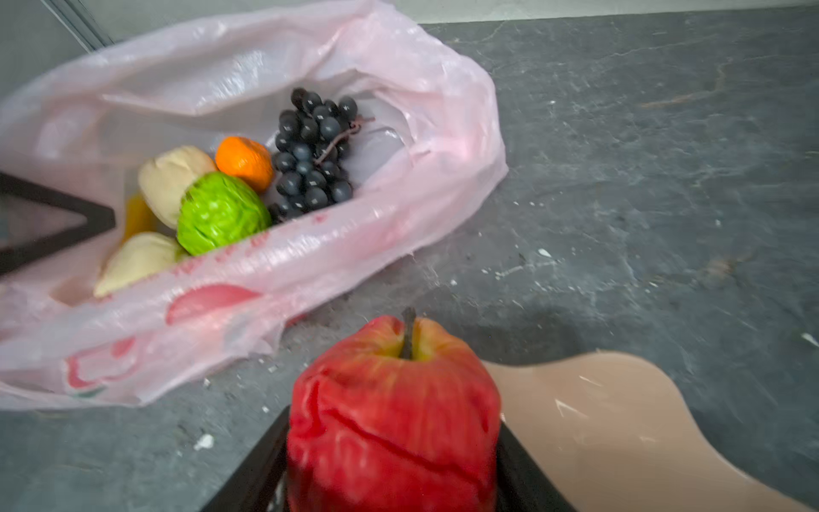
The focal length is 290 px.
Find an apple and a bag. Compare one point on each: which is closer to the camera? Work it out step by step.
Apple: pixel (395, 399), depth: about 6.6 cm
Bag: pixel (399, 88), depth: about 20.6 cm
Depths: 6.6 < 20.6
Closer to the camera: apple
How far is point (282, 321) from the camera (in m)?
0.17
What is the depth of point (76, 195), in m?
0.22
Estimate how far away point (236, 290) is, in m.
0.16
